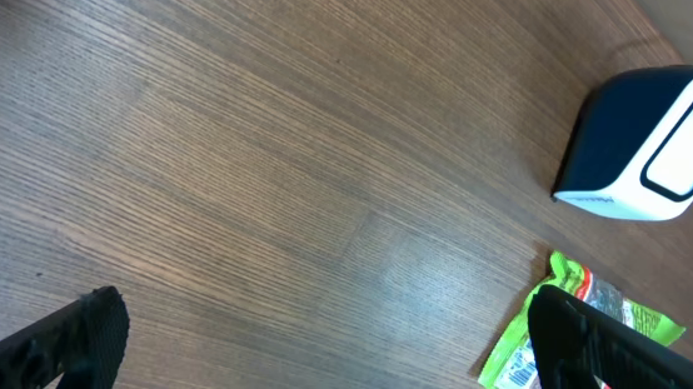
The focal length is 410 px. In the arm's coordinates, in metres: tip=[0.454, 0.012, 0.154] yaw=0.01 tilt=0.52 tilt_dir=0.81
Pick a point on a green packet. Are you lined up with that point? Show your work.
Green packet: at (513, 352)
Where the gripper would land: (227, 196)
Offset right in the image ~ 0.229 m
Offset up in the image ~ -0.142 m
Image right, in the arm's axes = (cos(yaw), sin(yaw)) = (cos(0.01), sin(0.01)) = (1.000, 0.010)
Image up, in the arm's axes = (-sin(yaw), cos(yaw)) = (-0.010, 1.000)
Move = offset right * image right + offset up * image up = 0.229 * (1.000, 0.010) + (-0.142) * (-0.010, 1.000) = (0.230, -0.140) m
Goal = tip + move = (0.454, 0.012) + (0.230, -0.140) = (0.684, -0.128) m
Length of the move = sqrt(0.230**2 + (-0.140)**2) = 0.269 m
Lined up (within 0.02 m)? 0.269 >= 0.02, so no
